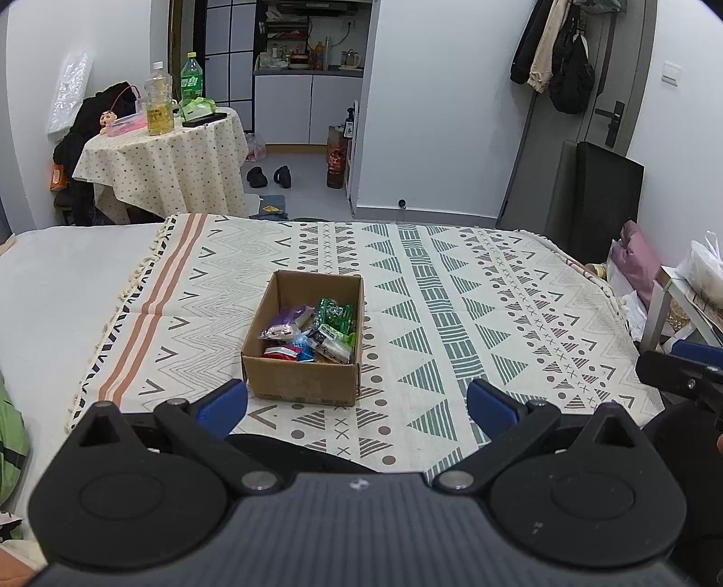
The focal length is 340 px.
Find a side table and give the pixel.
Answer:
(687, 294)

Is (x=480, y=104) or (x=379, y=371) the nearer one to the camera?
(x=379, y=371)

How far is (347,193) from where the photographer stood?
208.6cm

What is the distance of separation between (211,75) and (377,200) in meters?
2.37

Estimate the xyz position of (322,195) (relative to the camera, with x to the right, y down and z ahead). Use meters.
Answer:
(-0.231, -0.689, 2.111)

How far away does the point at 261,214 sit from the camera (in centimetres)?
185.1

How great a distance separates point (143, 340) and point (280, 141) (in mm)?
2630

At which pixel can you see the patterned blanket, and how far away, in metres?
[452,316], 0.661 metres

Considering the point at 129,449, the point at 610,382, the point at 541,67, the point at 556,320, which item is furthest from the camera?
the point at 541,67

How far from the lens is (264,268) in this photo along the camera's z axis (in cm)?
74.3

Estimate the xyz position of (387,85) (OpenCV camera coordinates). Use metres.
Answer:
(0.145, -1.080, 1.429)

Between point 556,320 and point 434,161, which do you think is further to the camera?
point 434,161

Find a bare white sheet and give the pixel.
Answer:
(59, 289)

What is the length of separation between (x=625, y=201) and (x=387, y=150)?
121.5 cm

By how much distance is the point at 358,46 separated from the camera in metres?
2.49

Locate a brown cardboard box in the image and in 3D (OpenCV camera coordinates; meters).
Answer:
(304, 382), at (-0.072, 0.108, 0.434)

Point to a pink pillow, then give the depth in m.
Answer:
(637, 258), 0.709 m

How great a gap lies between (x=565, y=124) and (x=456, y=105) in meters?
0.59

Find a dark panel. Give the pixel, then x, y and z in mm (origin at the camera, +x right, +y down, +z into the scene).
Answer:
[606, 199], at (823, -337, 855)

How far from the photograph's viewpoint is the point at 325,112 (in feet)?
8.31

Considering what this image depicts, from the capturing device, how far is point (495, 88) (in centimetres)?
143.6

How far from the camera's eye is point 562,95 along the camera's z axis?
1095mm

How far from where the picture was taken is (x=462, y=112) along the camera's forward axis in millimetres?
1539
